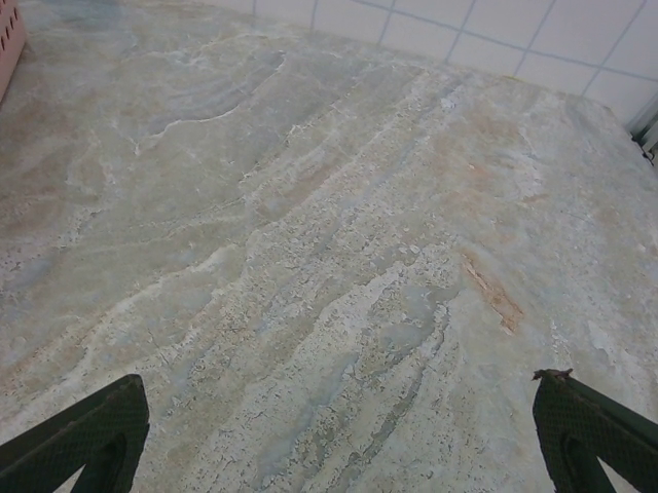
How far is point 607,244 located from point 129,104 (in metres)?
0.34

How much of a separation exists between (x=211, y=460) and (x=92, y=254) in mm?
113

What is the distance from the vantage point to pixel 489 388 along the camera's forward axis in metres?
0.19

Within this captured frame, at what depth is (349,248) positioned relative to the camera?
0.23 meters

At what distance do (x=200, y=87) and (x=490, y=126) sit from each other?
0.24 m

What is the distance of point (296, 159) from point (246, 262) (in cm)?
9.3

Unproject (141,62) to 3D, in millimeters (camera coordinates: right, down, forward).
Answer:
(-149, -145, 312)

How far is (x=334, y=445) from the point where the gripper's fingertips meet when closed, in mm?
76

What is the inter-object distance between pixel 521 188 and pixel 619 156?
0.14 meters

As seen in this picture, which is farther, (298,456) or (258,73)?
(258,73)

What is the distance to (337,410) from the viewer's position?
167 mm

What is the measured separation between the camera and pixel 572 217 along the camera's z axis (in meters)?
0.29

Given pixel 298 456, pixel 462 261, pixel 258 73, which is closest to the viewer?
pixel 298 456

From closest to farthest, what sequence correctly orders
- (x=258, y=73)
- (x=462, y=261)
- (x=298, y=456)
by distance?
(x=298, y=456) → (x=462, y=261) → (x=258, y=73)

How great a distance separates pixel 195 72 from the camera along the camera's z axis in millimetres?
316

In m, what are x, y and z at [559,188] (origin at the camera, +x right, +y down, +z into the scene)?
(0.173, -0.045, 0.307)

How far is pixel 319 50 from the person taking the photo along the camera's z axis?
0.38 meters

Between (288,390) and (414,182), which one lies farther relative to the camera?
(414,182)

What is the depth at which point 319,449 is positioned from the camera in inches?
6.12

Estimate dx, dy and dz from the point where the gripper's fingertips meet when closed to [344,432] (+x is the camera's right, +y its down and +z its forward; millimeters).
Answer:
(3, 39, 66)

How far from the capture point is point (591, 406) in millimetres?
74

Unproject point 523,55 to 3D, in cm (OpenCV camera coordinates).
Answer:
(19.6, -19.8, 41.2)

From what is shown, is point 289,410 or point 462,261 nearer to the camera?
point 289,410

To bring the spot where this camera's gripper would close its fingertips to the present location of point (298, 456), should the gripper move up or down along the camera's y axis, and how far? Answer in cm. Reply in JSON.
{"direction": "down", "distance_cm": 4.4}

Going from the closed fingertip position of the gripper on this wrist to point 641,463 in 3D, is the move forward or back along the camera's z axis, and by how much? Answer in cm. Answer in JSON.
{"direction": "back", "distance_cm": 3.2}

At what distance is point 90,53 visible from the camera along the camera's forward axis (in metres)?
0.31

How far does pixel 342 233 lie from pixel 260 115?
4.84 inches
